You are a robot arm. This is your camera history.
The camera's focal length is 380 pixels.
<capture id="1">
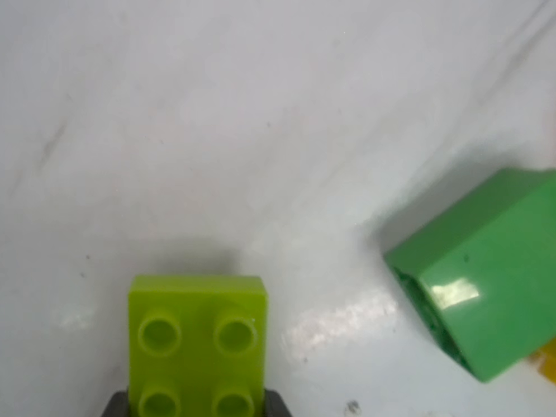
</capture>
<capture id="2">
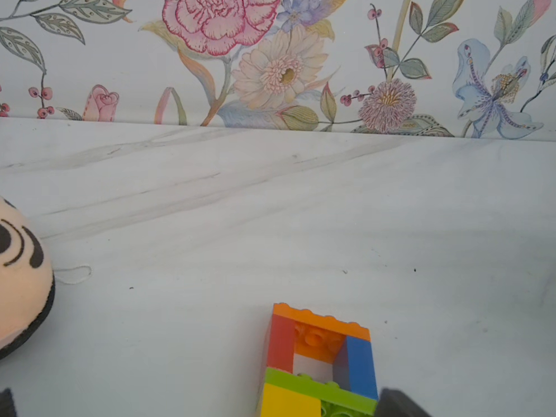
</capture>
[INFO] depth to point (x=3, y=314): 16.8 cm
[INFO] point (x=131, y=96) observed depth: 51.5 cm
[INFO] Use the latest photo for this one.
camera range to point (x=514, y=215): 50.1 cm
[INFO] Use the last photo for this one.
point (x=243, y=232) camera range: 36.6 cm
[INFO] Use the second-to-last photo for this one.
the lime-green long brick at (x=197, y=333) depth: 7.8 cm
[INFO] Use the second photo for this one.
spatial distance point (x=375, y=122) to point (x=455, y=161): 13.1 cm
